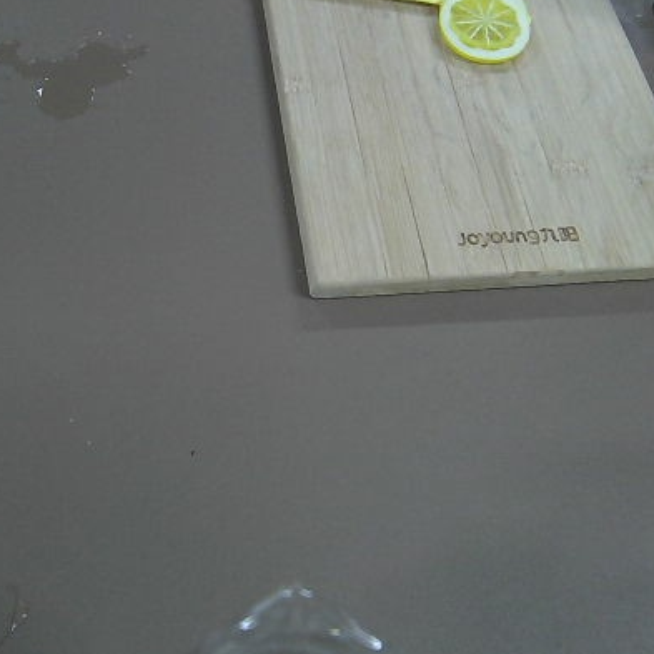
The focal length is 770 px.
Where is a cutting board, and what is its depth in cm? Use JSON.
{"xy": [446, 173], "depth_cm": 45.5}
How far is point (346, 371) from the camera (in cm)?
41.1
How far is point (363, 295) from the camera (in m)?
0.43
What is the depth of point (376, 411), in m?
0.40
